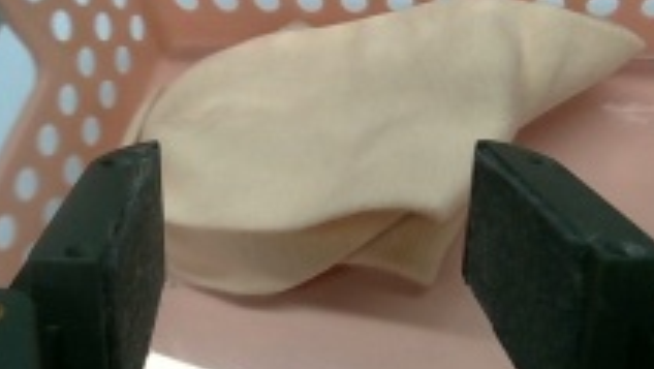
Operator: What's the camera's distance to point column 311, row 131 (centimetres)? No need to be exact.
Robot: I'd say 18 centimetres.
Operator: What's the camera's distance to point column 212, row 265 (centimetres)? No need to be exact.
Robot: I'd say 18 centimetres.
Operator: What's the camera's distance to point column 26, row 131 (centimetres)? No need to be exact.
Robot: I'd say 18 centimetres.
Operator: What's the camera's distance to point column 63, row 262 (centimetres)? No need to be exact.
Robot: I'd say 7 centimetres.
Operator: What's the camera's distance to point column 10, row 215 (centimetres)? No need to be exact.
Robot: I'd say 17 centimetres.
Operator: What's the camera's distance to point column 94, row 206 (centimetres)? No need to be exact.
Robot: I'd say 8 centimetres.
